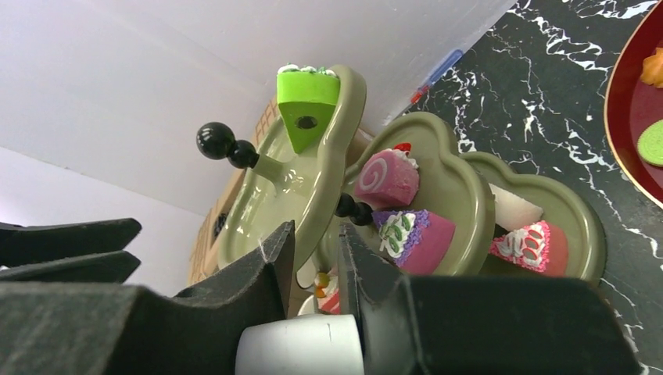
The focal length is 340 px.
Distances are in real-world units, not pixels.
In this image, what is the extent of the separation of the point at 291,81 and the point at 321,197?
0.093 m

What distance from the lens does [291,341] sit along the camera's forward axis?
74 mm

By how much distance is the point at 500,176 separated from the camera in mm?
392

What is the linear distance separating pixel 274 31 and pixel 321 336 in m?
0.595

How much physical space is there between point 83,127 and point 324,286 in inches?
26.46

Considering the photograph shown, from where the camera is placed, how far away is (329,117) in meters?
0.254

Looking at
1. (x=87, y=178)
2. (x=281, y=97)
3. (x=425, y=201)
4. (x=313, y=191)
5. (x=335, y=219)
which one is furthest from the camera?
(x=87, y=178)

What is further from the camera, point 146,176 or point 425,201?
point 146,176

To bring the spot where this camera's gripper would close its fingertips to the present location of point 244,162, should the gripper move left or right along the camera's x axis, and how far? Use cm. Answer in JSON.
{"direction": "left", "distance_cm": 6.2}

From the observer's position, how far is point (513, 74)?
451mm

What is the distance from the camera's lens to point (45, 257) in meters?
0.251

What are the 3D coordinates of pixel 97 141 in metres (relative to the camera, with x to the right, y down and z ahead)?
(-0.501, -0.105, 0.717)

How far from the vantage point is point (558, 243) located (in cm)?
30.1

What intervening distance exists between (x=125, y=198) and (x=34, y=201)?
6.43 inches

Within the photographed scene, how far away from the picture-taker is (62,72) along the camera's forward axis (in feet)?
2.012

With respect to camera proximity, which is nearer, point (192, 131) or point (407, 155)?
point (407, 155)

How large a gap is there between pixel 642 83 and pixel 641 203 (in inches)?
4.63

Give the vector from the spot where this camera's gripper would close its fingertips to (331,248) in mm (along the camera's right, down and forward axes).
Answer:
(8, 39, 186)

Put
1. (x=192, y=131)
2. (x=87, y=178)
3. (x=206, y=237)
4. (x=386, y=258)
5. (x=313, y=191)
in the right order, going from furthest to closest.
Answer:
(x=87, y=178) > (x=192, y=131) > (x=206, y=237) > (x=386, y=258) > (x=313, y=191)

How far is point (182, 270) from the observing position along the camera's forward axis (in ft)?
2.524

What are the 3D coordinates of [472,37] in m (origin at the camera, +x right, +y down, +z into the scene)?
(0.230, -0.250, 0.550)

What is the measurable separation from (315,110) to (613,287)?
11.00 inches

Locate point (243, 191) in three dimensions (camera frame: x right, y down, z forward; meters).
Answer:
(-0.091, 0.001, 0.349)

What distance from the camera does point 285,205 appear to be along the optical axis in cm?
26.6

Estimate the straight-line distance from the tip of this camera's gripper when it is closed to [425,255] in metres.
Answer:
0.138

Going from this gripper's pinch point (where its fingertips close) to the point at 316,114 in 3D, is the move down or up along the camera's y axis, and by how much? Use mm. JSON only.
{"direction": "up", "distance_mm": 74}

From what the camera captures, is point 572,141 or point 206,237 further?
point 206,237
